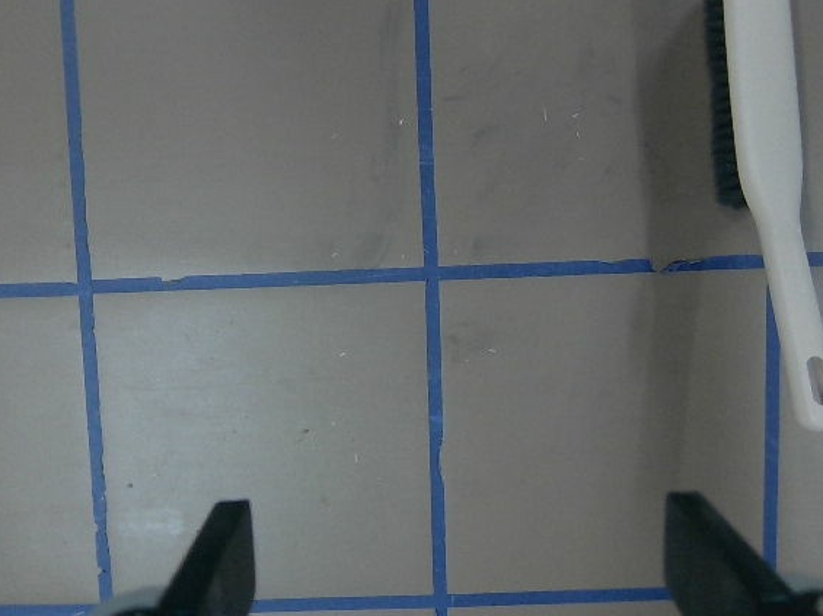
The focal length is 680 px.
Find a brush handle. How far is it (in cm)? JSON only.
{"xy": [806, 360], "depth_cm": 39.5}
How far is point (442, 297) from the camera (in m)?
0.47
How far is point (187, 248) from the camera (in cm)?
47.4
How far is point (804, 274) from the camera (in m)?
0.41
